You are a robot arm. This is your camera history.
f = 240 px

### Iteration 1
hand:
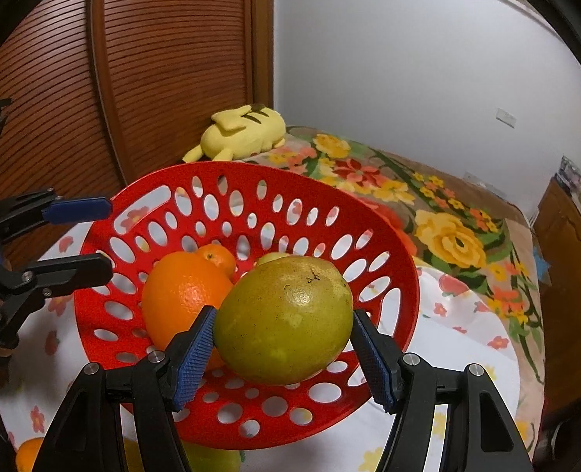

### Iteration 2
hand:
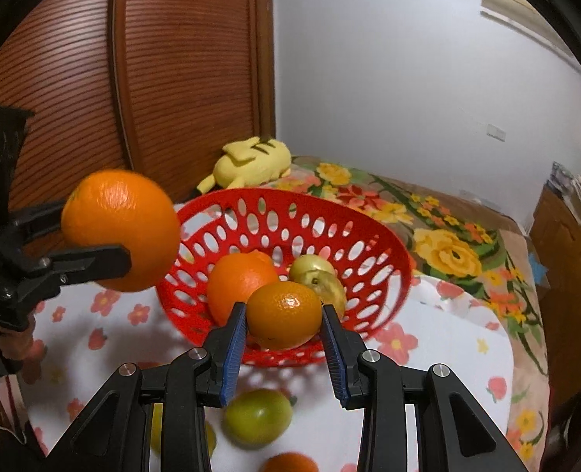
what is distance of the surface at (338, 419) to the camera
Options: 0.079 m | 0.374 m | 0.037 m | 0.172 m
0.172 m

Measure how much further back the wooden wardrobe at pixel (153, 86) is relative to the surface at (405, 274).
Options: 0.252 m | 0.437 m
0.437 m

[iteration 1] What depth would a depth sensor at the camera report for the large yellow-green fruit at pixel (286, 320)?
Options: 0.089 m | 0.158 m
0.089 m

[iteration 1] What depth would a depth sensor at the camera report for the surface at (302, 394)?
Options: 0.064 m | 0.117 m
0.117 m

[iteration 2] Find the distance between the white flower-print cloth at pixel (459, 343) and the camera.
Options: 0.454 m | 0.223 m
0.223 m

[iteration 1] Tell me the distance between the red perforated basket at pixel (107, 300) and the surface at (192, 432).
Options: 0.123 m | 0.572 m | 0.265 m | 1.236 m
0.123 m

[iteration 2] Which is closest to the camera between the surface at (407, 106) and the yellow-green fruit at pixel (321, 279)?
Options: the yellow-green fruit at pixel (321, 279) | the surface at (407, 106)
the yellow-green fruit at pixel (321, 279)

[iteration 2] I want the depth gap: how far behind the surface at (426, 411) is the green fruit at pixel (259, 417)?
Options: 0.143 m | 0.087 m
0.087 m

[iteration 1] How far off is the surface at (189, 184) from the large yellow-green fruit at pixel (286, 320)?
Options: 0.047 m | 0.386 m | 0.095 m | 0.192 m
0.192 m

